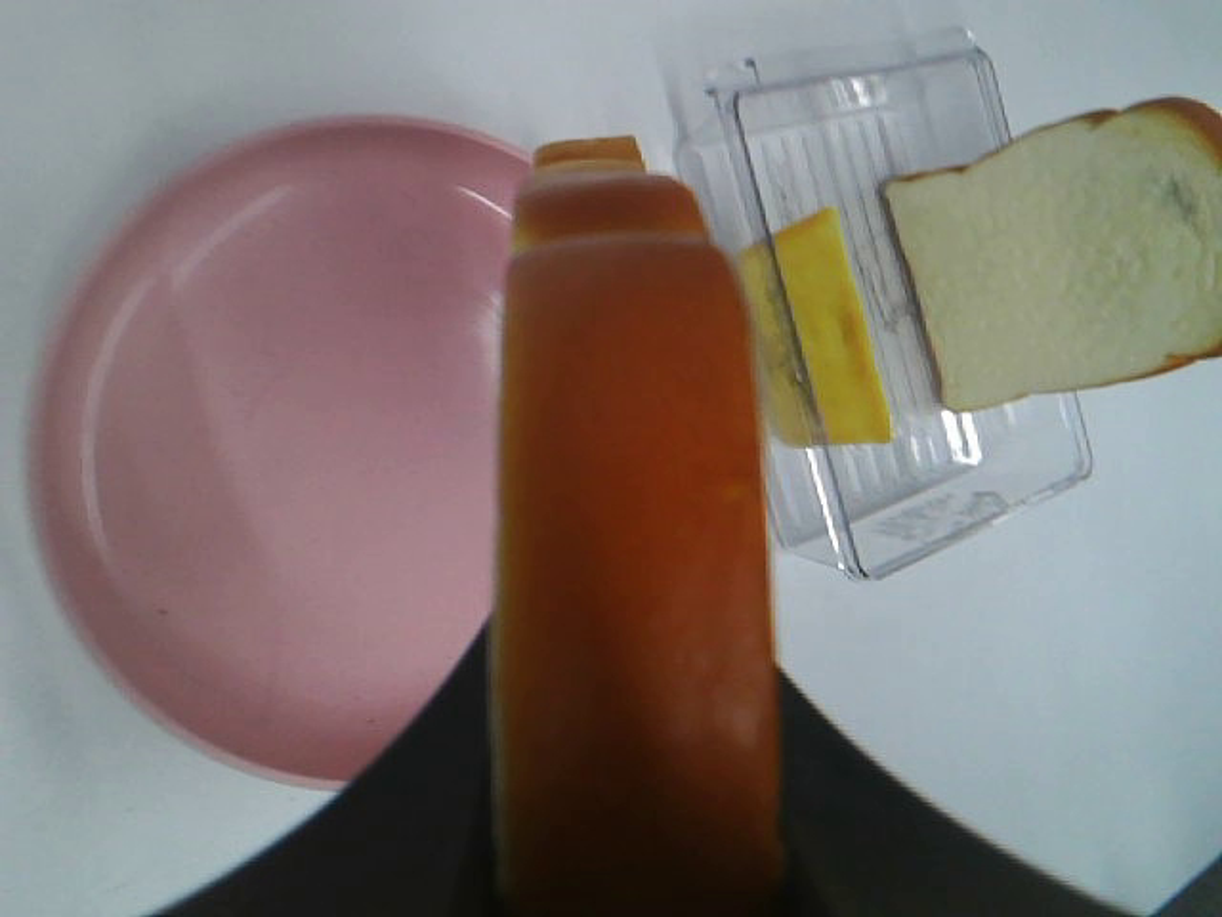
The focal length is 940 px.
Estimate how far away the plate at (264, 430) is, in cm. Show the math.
True size ≈ 18.3 cm
Edge pixels: (239, 760), (294, 126)
Apparent size = √((294 - 239)² + (760 - 126)²) = 636 px
Distance from the camera = focal length · true size / apparent size = 940 · 18.3 / 636 = 27.0 cm
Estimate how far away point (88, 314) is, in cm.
26.0
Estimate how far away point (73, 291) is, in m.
0.26
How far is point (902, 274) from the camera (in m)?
0.42
